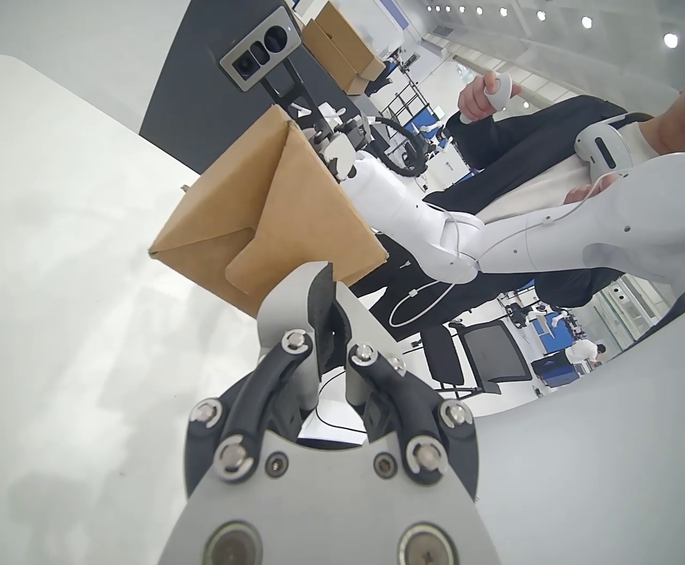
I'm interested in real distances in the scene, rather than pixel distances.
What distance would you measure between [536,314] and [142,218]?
23.504 ft

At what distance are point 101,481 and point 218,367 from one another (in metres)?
0.173

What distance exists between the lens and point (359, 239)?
0.150 m

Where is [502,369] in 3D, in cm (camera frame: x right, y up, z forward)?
(106.2, -52.9, 157.9)

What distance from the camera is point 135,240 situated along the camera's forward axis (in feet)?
1.226

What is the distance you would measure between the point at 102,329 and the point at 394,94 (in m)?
5.962

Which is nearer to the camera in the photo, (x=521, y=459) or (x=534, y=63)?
(x=521, y=459)

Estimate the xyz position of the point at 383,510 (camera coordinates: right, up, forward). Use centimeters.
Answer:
(1.0, -4.6, 5.1)

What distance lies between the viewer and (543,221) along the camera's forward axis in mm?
341

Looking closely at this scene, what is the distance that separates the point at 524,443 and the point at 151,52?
2.584m

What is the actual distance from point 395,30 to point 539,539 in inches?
43.16

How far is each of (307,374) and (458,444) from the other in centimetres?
4.6

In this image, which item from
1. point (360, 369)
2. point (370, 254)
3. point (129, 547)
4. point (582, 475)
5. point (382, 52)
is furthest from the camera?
point (382, 52)

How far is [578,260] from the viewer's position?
1.077ft

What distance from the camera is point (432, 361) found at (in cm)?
148.0

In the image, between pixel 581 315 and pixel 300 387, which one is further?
pixel 581 315

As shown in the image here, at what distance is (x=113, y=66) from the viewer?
4.248ft

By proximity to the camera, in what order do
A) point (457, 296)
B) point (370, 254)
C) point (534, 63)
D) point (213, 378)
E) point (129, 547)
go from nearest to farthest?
point (370, 254)
point (129, 547)
point (213, 378)
point (457, 296)
point (534, 63)

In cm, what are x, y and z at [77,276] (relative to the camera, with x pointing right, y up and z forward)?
(-32.3, 1.1, 30.4)

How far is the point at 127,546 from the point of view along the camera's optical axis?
0.742 ft

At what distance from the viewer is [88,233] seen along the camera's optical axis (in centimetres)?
33.2

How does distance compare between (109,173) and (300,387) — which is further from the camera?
(109,173)

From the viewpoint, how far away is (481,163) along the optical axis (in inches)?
27.99
